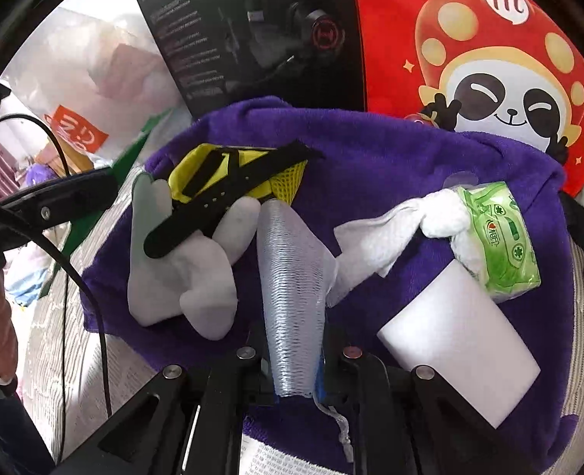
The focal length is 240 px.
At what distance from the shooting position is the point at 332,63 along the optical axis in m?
0.149

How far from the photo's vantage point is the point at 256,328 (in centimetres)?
9.4

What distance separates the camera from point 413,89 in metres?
0.130

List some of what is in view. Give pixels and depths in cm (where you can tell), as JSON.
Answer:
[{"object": "yellow mesh pouch", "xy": [281, 177]}, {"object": "white tissue", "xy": [389, 231], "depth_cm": 11.8}, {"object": "black watch strap", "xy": [223, 200], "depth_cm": 12.9}, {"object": "green tissue pack", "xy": [500, 239], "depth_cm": 9.2}, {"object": "translucent mesh sleeve", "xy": [292, 277]}, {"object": "white foam block", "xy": [458, 339], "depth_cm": 7.3}]

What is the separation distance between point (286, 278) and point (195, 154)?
143mm

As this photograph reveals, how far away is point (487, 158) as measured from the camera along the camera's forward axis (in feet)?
0.390

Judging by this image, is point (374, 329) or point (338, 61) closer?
point (374, 329)

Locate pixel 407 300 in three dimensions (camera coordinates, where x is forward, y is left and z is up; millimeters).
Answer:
(116, -63, -34)

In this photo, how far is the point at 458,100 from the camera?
0.114 metres

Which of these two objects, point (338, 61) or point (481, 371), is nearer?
point (481, 371)

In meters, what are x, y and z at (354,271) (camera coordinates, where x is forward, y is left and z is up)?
(0.117, -0.031, -0.017)

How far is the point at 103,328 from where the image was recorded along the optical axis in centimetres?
11.0

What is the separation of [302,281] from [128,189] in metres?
0.286

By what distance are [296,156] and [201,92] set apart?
0.157 metres

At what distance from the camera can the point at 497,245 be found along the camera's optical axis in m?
0.093

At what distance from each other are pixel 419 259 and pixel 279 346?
9.6 centimetres

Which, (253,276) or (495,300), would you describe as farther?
(253,276)

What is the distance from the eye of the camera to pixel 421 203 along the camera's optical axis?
0.385 ft
